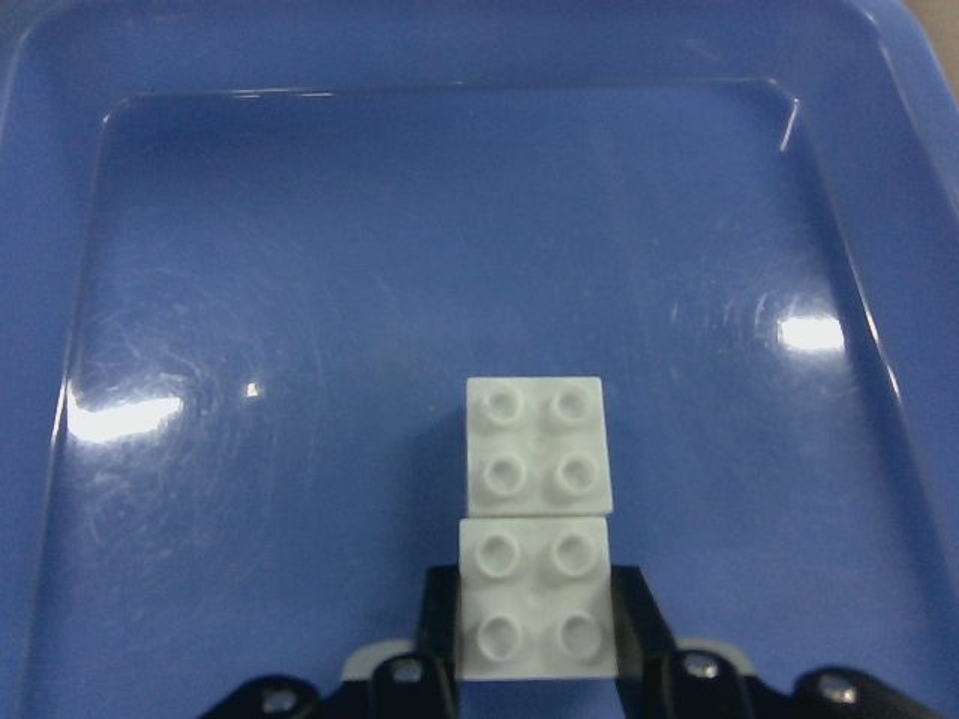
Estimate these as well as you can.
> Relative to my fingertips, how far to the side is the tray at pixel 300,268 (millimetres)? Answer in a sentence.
The horizontal offset in the image from the tool tip to the tray at pixel 300,268 is 63 mm left.
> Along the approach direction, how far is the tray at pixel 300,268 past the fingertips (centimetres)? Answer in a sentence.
The axial distance from the jaws to the tray at pixel 300,268 is 4 cm.
